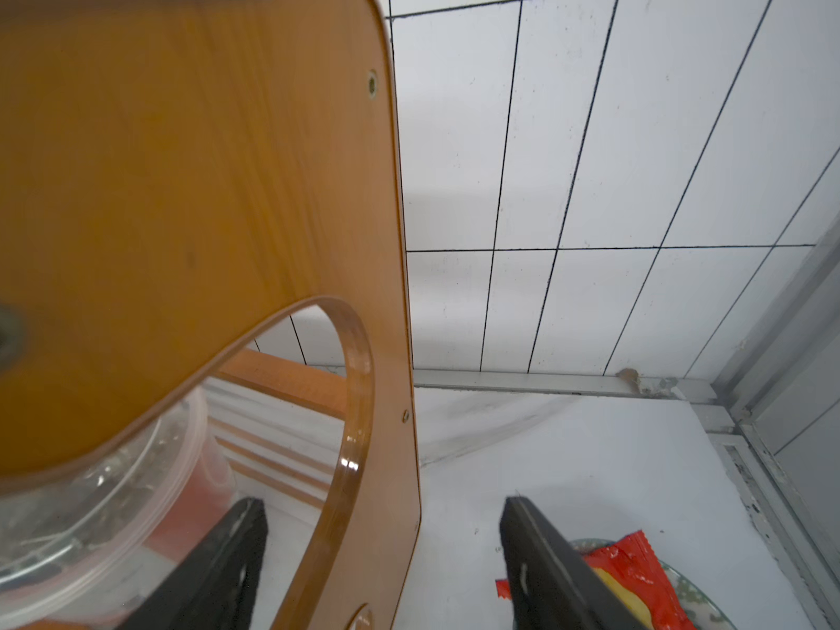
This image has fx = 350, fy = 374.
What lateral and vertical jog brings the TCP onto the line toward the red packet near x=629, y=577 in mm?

Approximately 135 mm right and 121 mm down.

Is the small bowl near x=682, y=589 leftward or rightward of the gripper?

Looks like right.

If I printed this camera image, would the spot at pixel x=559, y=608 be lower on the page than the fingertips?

Yes.

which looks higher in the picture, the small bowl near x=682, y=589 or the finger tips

The finger tips are higher in the picture.

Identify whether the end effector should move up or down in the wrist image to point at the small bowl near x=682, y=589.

Looks like down.

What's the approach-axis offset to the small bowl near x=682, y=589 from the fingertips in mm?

Around 49 mm to go.

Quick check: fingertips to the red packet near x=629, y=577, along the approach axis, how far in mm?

About 53 mm, forward only.

